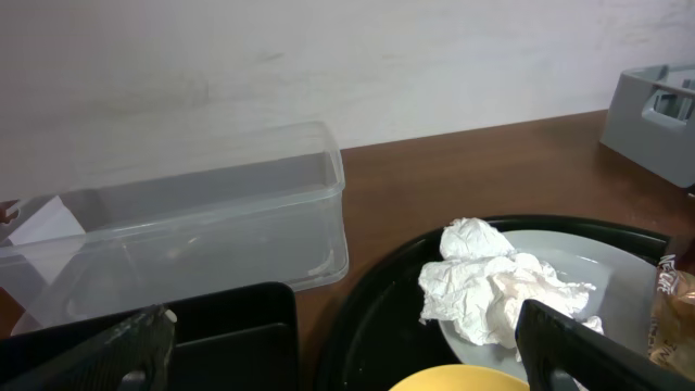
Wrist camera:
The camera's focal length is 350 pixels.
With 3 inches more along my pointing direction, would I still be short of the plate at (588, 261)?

Yes.

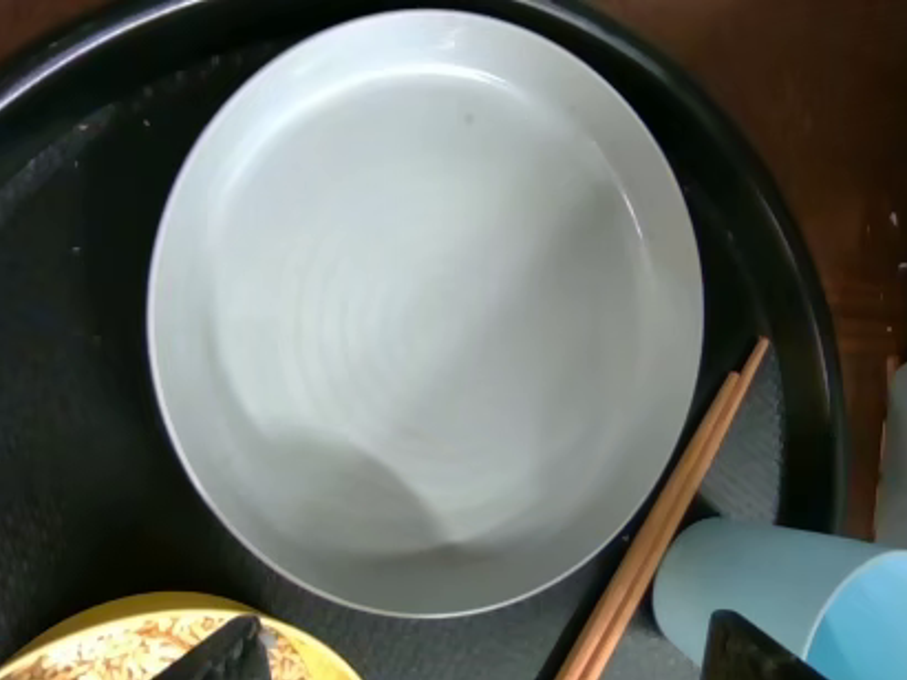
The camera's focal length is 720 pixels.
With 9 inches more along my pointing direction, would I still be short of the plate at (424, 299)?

No.

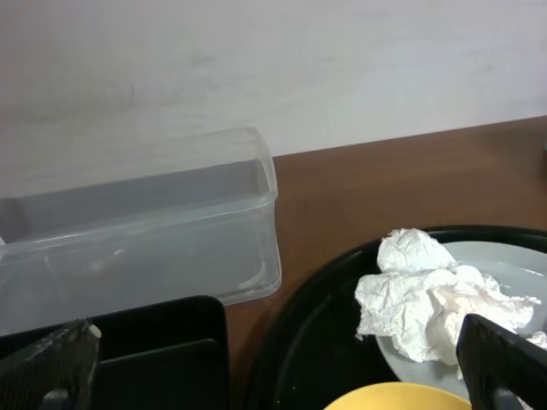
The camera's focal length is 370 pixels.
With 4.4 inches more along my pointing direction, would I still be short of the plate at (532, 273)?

Yes.

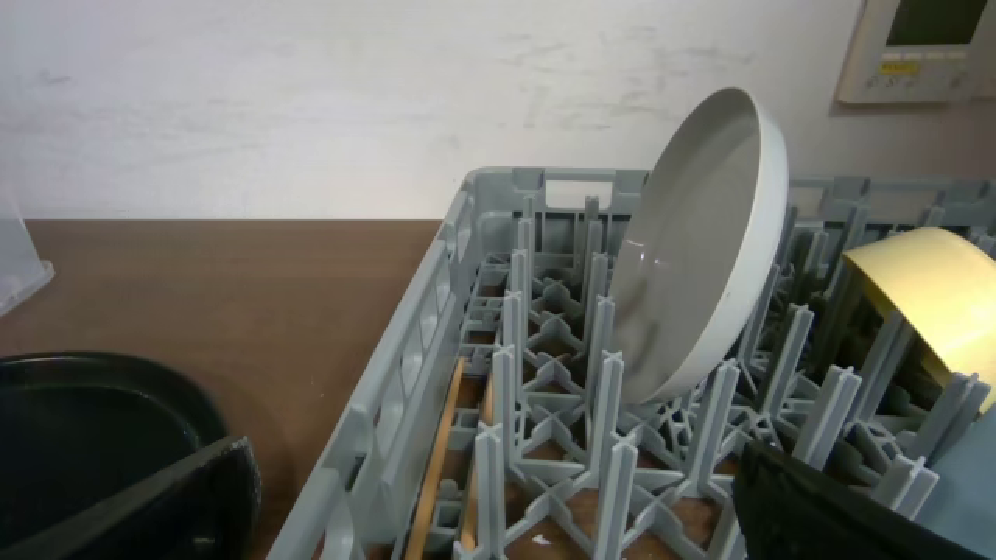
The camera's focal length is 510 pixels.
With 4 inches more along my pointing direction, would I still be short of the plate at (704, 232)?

Yes.

